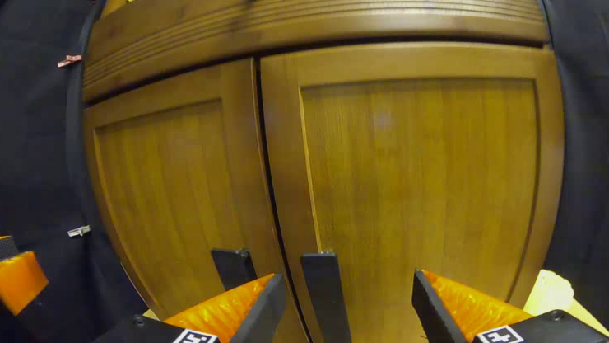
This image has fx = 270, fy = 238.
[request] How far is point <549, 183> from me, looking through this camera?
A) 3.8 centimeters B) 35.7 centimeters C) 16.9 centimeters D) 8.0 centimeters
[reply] C
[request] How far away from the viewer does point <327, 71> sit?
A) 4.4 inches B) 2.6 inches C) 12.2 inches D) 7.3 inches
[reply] D
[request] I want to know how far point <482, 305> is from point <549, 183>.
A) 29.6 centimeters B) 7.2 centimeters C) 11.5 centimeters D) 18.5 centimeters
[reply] D
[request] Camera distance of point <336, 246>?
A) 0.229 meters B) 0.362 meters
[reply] A
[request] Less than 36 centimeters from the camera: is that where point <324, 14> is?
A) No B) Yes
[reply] B
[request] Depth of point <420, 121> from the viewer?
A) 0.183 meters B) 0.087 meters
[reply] A
